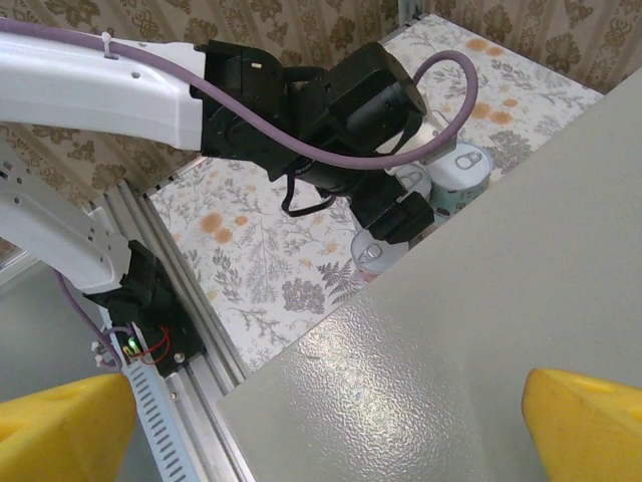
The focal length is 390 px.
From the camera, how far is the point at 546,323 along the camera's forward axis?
0.147 meters

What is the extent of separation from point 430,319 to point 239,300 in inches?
18.06

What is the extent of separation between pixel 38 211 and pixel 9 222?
0.079ft

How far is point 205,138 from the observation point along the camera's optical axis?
283mm

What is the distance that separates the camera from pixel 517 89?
2.218 ft

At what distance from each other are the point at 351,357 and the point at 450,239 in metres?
0.068

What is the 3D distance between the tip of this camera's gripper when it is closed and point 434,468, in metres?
0.067

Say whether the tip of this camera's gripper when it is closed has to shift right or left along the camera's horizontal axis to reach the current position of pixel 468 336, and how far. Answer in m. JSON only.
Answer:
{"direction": "right", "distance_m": 0.055}

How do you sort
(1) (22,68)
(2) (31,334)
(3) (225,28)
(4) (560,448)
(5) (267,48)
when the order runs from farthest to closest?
(5) (267,48) > (3) (225,28) > (2) (31,334) > (1) (22,68) > (4) (560,448)

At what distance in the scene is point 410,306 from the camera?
0.162m

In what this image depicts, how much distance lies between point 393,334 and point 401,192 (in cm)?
26.1

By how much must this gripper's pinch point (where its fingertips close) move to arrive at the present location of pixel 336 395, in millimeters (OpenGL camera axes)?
(4, -24, -57)

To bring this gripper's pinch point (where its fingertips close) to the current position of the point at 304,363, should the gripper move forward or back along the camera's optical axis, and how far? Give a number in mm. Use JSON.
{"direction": "forward", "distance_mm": 66}

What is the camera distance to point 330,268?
0.576m

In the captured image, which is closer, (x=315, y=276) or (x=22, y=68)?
(x=22, y=68)

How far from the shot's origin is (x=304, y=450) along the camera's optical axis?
0.142m

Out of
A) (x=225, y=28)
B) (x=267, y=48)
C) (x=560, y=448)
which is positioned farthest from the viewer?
(x=267, y=48)

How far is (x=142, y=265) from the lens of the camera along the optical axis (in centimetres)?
49.8

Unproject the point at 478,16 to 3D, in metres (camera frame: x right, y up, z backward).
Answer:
(0.308, 0.444, -0.769)

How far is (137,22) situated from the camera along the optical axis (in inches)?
24.00

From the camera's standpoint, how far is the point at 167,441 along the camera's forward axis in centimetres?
49.9

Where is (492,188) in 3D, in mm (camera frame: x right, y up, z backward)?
(79, 25, -183)

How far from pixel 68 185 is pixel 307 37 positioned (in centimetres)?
54.4

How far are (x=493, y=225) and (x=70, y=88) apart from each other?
10.76 inches

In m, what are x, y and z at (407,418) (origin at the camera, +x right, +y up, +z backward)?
(0.030, -0.064, -0.141)

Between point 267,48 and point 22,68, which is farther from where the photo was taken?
point 267,48

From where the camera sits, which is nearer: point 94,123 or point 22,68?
point 22,68
